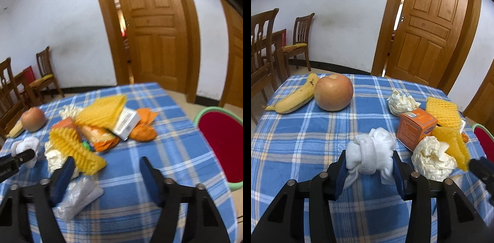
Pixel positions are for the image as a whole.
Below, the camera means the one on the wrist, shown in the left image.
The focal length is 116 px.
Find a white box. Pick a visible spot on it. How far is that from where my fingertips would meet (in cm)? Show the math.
Where the fingertips would meet: at (109, 159), depth ~ 12.9 cm
White box: at (126, 124), depth ~ 18.5 cm
Ahead = object depth - fingertip depth = 18.5 - 12.9 = 5.6 cm
Right of the fingertips ~ 2.9 cm
Down from the fingertips ~ -4.2 cm
Distance = sqrt(ahead**2 + right**2 + down**2) = sqrt(5.6**2 + 2.9**2 + (-4.2)**2) = 7.6 cm
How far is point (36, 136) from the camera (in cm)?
27.2
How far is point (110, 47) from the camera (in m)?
1.058
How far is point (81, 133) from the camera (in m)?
0.216
